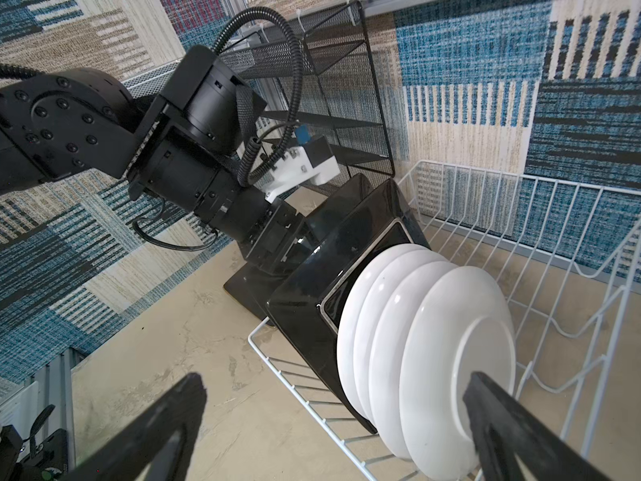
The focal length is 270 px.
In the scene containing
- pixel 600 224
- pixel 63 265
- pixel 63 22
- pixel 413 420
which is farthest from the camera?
pixel 63 265

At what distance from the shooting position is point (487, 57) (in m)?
0.363

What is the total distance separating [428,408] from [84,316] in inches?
30.87

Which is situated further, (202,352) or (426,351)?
(202,352)

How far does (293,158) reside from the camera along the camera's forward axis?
0.281 m

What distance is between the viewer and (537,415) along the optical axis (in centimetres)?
30.1

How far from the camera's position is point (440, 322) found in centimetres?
24.2

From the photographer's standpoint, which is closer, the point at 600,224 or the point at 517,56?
the point at 517,56

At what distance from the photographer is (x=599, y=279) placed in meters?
0.381

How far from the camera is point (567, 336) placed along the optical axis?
340 mm

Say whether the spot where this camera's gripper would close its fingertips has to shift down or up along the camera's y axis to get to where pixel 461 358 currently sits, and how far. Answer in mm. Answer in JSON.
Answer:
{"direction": "down", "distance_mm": 52}

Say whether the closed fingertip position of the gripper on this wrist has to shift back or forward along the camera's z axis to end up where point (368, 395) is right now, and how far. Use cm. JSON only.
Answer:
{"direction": "forward", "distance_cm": 15.8}

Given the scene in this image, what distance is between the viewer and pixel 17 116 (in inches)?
7.17

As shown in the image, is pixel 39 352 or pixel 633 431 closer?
pixel 633 431

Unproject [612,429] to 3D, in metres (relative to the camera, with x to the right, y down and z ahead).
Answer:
(0.313, 0.189, 0.272)

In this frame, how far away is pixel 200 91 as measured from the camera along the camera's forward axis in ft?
0.709

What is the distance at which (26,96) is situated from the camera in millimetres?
179

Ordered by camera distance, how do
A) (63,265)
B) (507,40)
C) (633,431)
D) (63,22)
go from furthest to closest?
(63,265)
(63,22)
(507,40)
(633,431)

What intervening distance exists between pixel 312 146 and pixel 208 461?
423mm

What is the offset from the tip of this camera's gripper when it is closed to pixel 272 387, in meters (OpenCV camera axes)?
(-0.079, 0.167, 0.341)

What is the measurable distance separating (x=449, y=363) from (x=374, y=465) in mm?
180

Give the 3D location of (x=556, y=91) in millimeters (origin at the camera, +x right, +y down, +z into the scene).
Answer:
(307, -181, 331)

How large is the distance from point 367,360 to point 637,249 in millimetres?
379

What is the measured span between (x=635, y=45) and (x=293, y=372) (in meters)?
0.569

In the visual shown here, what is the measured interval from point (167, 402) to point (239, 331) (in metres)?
0.483

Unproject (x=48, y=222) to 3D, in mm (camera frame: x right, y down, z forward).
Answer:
(-551, -35, 584)

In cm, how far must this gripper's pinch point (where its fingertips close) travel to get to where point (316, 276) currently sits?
18.8
